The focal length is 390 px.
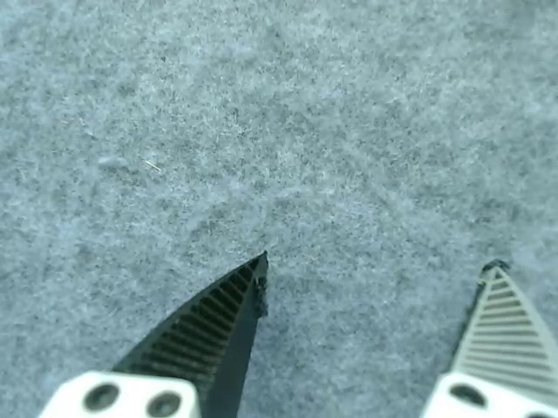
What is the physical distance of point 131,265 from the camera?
0.14 m

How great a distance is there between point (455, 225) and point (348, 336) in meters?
0.05

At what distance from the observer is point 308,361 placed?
0.13 m

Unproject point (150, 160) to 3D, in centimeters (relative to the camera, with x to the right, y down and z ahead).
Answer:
(-4.6, -1.7, 14.2)

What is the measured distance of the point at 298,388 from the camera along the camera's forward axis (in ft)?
0.43

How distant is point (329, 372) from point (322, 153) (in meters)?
0.07

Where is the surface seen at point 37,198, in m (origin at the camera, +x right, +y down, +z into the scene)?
(-0.088, -0.004, 0.145)

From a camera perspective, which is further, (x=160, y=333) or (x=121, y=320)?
(x=121, y=320)

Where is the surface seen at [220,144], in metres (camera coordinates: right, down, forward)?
(-0.020, -0.023, 0.139)

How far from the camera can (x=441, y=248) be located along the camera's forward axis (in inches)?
5.11

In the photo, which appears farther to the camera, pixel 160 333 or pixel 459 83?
pixel 459 83

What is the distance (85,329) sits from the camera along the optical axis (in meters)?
0.14

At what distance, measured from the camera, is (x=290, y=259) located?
13.5 centimetres

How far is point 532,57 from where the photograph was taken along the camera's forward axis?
0.13 meters

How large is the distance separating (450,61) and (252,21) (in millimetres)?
69

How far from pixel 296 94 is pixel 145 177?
0.06 metres

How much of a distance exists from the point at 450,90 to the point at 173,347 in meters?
0.12

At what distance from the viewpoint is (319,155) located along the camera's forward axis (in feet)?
0.44

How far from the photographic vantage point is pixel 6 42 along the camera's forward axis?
150mm

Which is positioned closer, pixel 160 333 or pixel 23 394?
pixel 160 333

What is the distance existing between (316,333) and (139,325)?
0.06 m
